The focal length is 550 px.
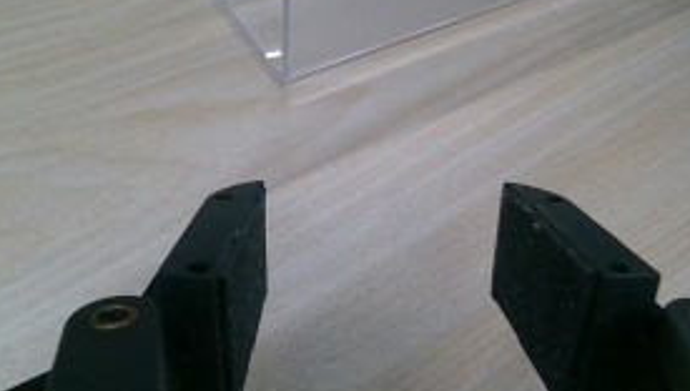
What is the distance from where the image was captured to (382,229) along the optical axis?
0.14 m

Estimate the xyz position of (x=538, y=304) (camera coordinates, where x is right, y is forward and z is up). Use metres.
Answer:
(0.031, 0.085, -0.017)

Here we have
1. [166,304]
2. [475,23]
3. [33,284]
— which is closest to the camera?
[166,304]

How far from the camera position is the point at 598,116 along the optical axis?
176 millimetres

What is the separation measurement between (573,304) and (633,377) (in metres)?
0.01

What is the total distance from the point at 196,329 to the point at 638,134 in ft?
0.51

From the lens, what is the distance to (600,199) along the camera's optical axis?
156 millimetres

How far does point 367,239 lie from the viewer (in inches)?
5.50

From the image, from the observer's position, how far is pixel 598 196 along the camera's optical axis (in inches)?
6.17

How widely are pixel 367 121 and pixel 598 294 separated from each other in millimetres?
103

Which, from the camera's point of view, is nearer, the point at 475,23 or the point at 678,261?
the point at 678,261

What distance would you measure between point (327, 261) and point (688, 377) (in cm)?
8.7

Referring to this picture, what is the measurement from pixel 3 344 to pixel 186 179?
0.185 ft

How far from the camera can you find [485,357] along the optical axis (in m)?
0.12

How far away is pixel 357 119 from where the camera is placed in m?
0.16

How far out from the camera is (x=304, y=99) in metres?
0.17

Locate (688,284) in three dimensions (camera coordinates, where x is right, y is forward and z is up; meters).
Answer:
(0.092, 0.143, -0.024)

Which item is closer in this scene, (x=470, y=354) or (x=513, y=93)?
(x=470, y=354)

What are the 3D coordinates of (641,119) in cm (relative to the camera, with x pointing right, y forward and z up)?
(9.6, 17.7, 2.5)

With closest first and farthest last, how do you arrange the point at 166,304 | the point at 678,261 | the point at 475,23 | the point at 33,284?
the point at 166,304
the point at 33,284
the point at 678,261
the point at 475,23

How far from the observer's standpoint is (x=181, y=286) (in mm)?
71

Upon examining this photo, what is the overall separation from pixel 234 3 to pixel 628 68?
0.449 feet
